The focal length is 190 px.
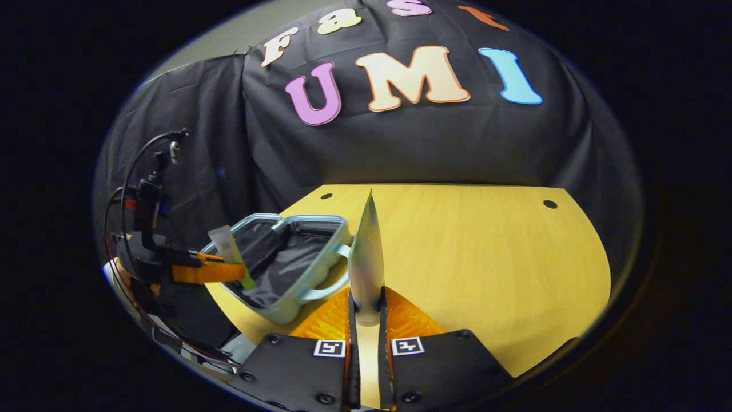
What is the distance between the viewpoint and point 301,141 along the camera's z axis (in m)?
0.79

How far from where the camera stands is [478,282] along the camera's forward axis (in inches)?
10.87

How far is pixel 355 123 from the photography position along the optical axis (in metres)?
0.66

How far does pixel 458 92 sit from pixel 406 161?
0.37 metres

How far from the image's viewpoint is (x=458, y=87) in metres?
0.44

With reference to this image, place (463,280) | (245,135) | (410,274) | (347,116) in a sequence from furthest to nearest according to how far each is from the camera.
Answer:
1. (245,135)
2. (347,116)
3. (410,274)
4. (463,280)

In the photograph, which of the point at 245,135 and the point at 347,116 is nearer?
the point at 347,116

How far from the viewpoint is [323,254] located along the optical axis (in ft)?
1.18

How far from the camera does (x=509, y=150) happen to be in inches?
18.91

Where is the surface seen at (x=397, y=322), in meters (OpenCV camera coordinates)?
(0.018, 0.073, 0.087)

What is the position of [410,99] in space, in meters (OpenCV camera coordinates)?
(0.161, -0.451, 0.530)

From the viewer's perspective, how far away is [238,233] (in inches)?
23.79

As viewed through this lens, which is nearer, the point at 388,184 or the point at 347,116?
the point at 347,116

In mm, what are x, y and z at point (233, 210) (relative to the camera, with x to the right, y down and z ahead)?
(-827, -4, 929)

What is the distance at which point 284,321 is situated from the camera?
0.857 ft

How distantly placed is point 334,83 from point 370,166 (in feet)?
1.46

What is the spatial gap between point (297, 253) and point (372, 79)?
73.3 centimetres

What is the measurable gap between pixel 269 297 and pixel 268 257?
16.1cm

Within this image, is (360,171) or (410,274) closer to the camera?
(410,274)

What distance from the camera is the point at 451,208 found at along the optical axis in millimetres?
517

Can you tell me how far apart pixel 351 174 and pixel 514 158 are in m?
0.69

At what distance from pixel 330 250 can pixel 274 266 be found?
207 mm

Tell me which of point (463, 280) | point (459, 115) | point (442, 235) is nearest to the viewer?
point (463, 280)
